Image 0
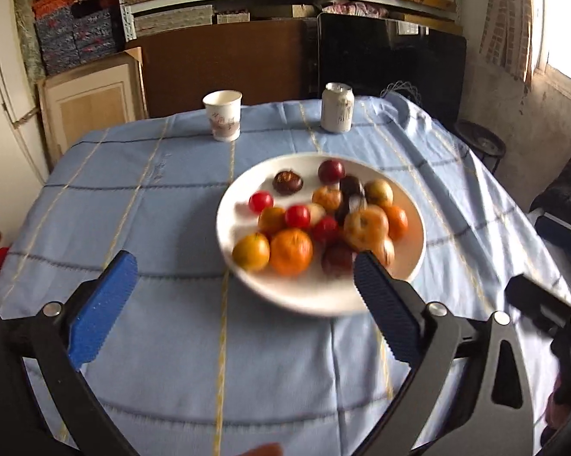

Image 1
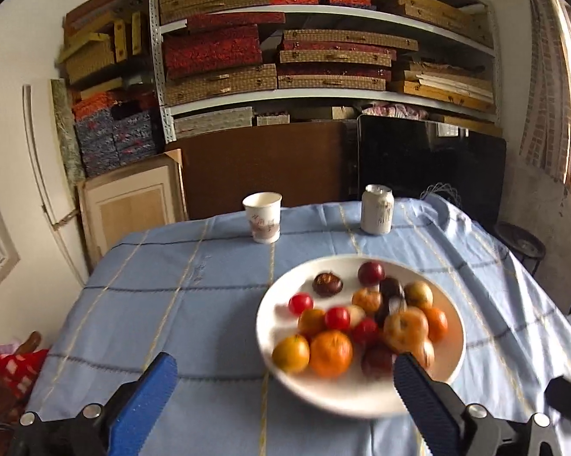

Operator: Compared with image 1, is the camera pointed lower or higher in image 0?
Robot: lower
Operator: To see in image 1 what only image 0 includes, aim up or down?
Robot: down
